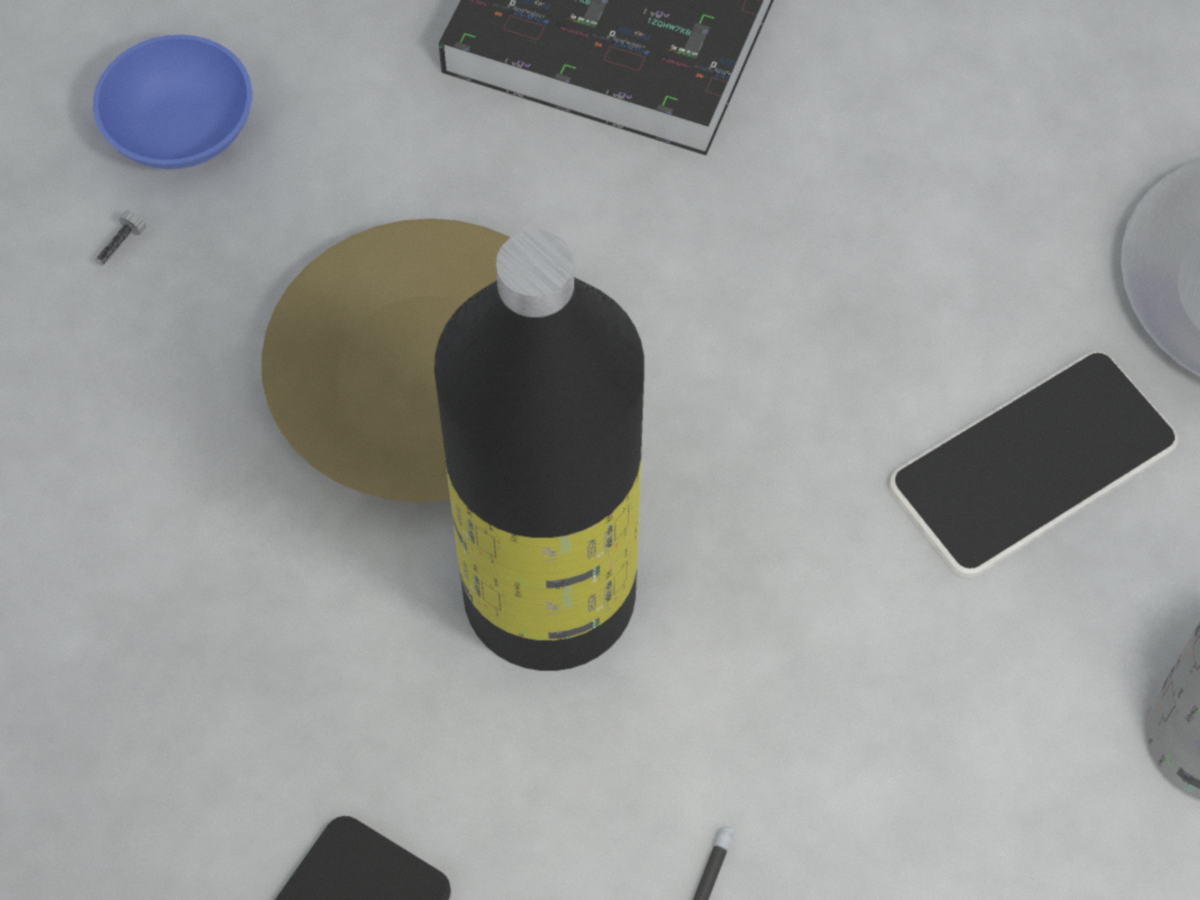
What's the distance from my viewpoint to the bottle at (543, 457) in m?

The camera depth at the bottle at (543, 457) is 0.93m.

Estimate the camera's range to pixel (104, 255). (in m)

Relative to the camera, pixel (104, 255) sits at a depth of 1.24m.

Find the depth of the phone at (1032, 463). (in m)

From the viewpoint of this photo, the phone at (1032, 463) is 1.18m away.

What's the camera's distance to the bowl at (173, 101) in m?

The picture puts the bowl at (173, 101) at a depth of 1.29m.

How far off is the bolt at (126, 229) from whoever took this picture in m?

The camera depth at the bolt at (126, 229) is 1.24m.

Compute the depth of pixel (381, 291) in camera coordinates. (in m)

The estimated depth of pixel (381, 291) from the camera is 1.23m.

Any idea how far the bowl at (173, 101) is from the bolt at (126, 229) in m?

The real-world distance between the bowl at (173, 101) and the bolt at (126, 229) is approximately 0.09m.

